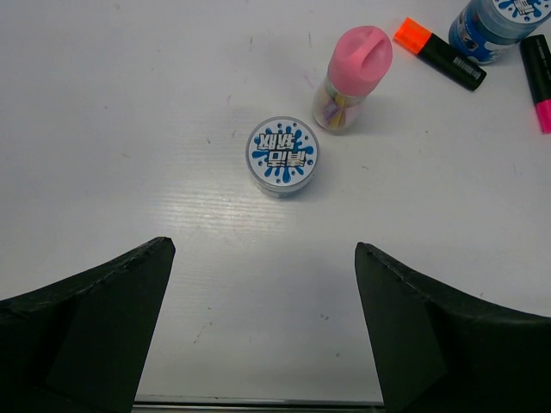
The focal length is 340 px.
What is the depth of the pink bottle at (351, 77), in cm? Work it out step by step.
Real size: about 3.7 cm
Edge pixels: (328, 66), (373, 88)
Size in pixels = sqrt((373 - 328)^2 + (88 - 66)^2) = 50 px
Depth = focal length * real size / size in pixels = 340 * 3.7 / 50 = 25.2 cm
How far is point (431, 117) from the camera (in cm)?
36.0
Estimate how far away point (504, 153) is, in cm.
35.7
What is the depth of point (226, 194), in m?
0.352
